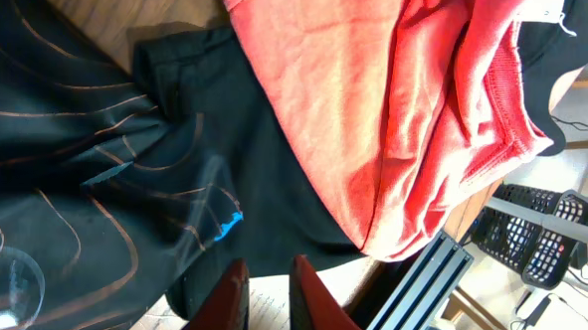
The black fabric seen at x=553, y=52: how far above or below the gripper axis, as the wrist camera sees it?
5 cm up.
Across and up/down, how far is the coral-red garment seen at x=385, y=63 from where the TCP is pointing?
7 cm right, 5 cm up.
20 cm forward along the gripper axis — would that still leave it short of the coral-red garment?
No.
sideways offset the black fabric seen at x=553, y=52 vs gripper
22 cm right.
